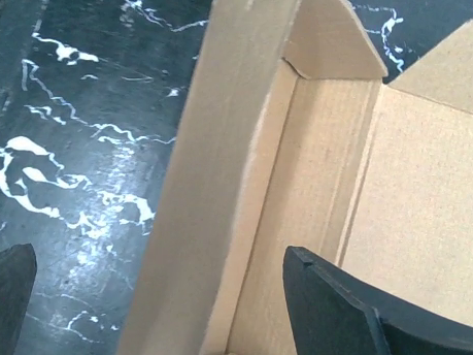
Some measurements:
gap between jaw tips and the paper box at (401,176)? ~181mm
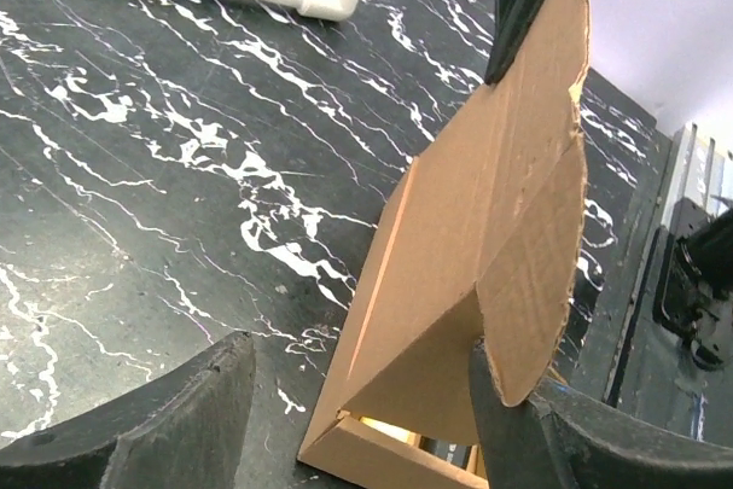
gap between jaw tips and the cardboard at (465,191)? ~78mm
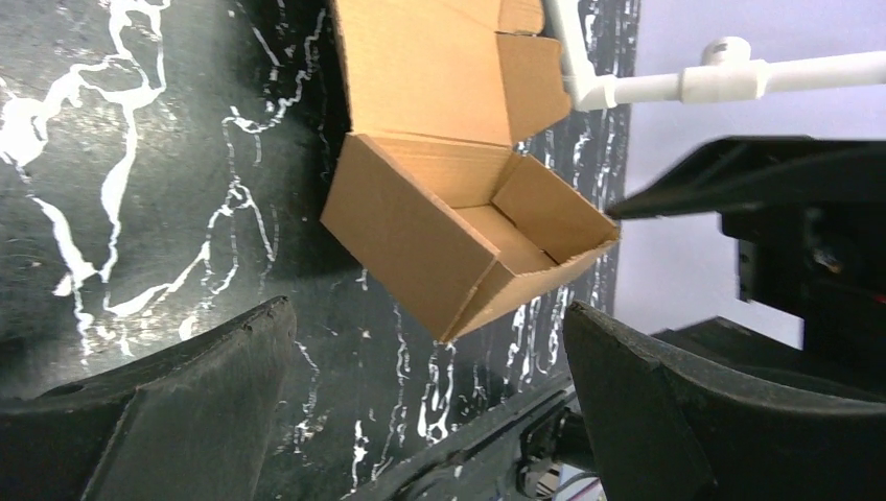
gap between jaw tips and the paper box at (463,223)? ~46mm
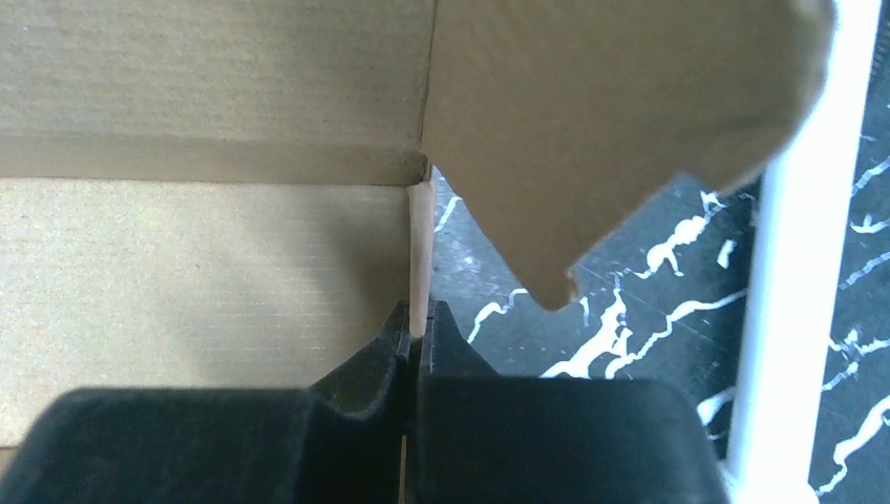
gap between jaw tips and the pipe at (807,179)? ~144mm
